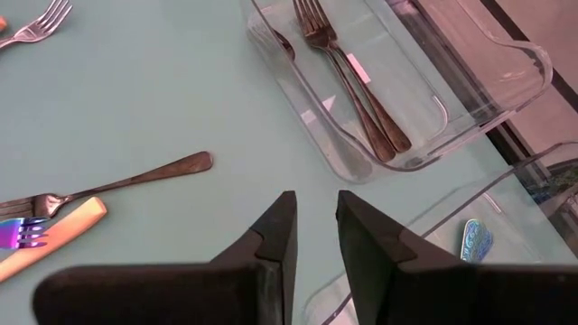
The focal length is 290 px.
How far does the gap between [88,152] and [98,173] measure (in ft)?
0.083

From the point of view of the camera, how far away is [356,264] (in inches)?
3.44

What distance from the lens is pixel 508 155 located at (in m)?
0.307

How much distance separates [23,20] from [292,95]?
0.300 m

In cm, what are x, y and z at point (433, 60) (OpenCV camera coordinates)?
(16.4, -11.7, 33.2)

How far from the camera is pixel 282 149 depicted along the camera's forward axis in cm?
29.6

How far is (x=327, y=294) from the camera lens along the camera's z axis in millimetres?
262

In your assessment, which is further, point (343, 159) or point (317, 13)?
point (317, 13)

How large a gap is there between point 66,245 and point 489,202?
40.5 centimetres

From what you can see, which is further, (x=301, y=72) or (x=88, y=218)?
(x=301, y=72)

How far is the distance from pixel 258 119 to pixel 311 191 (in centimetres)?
9.1

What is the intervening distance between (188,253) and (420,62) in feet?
1.040

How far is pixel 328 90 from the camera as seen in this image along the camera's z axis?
0.315m

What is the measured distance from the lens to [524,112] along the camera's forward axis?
1.015ft

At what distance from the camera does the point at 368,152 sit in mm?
300

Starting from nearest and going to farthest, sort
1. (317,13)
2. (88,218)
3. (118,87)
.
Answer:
(88,218)
(118,87)
(317,13)

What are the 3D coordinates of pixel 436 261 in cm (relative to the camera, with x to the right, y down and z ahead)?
(3.0, 2.0, 6.0)

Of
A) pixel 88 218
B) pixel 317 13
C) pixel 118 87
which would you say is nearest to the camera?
pixel 88 218

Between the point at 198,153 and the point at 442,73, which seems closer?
the point at 198,153

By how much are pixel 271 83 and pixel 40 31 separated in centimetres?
25.2

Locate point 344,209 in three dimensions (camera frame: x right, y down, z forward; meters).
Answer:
(0.018, 0.015, 0.096)

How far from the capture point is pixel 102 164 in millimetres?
279

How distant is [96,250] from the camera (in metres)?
0.259
